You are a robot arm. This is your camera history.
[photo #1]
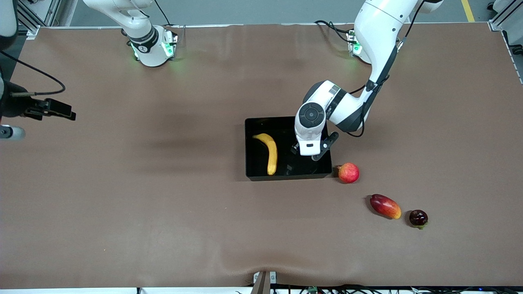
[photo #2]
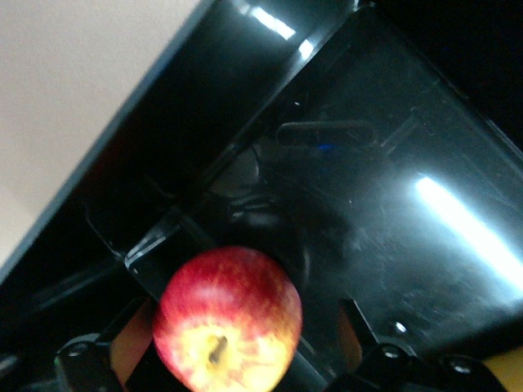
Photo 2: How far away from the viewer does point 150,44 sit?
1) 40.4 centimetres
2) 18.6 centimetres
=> 2
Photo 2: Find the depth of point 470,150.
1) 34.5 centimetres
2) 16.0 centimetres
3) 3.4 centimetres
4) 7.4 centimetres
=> 2
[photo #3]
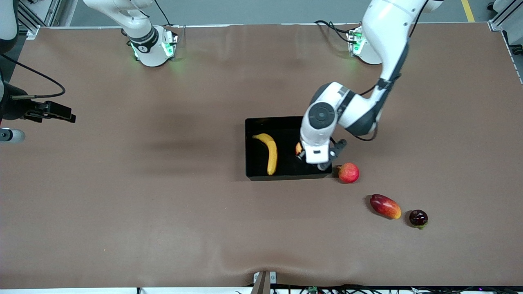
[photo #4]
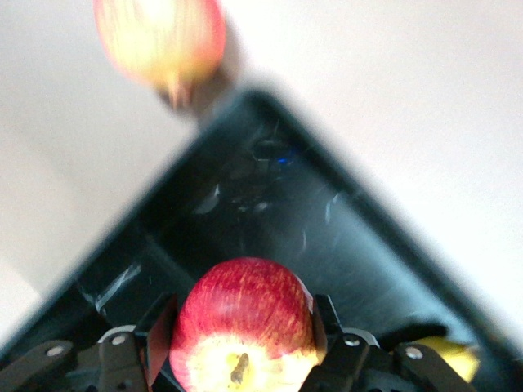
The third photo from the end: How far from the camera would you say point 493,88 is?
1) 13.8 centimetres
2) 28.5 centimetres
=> 1
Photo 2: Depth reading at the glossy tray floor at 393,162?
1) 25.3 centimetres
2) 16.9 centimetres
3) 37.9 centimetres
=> 2
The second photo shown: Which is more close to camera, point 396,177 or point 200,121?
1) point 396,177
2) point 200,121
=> 2
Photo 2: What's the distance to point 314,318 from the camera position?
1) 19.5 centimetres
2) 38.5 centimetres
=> 1
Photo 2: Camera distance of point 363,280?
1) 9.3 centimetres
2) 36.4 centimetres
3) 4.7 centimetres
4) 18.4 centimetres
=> 4
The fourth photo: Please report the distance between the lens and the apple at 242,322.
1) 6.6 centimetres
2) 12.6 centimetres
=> 2
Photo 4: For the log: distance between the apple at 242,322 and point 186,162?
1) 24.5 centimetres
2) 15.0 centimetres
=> 2
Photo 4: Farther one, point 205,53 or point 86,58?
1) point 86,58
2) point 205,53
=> 1
